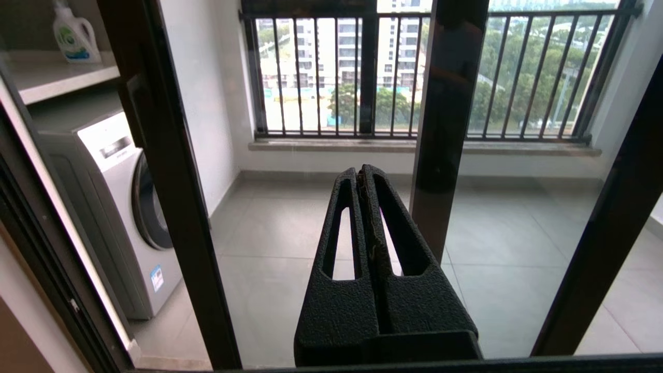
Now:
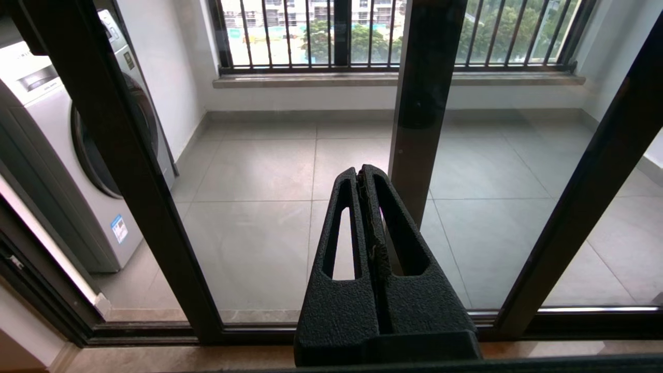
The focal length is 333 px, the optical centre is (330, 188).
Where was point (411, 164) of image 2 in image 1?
[426, 228]
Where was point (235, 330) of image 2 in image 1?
out of view
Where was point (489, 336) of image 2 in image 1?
out of view
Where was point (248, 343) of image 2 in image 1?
out of view
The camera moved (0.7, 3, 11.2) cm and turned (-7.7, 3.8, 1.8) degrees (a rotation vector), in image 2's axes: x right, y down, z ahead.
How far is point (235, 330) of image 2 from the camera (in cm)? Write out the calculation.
Match in image 1: out of view, so can't triangulate
Depth ≈ 103.3 cm
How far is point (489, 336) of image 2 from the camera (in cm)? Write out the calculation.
Match in image 1: out of view, so can't triangulate
Depth ≈ 108.5 cm
